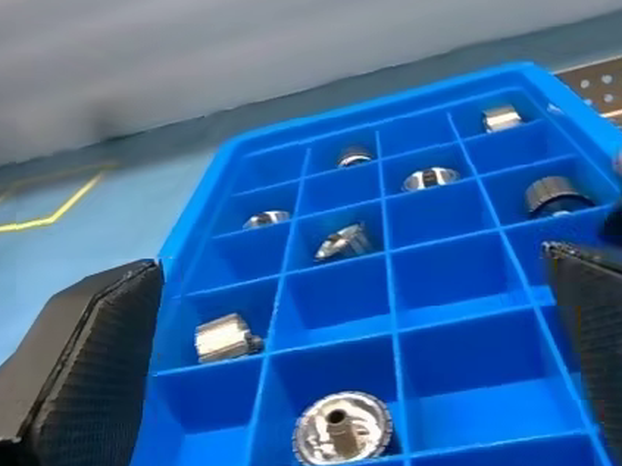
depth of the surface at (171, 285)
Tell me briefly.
I'd estimate 10.2in.
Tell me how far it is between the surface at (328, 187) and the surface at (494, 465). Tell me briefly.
I get 8.2in.
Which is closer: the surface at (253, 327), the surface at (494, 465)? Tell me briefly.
The closer one is the surface at (494, 465).
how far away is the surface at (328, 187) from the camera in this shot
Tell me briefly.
Depth: 13.5in.
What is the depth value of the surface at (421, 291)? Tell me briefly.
About 10.2in.
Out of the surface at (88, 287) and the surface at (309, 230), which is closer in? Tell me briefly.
The surface at (88, 287) is closest.
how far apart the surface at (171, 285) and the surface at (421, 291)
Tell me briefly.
The distance is about 4.4in.
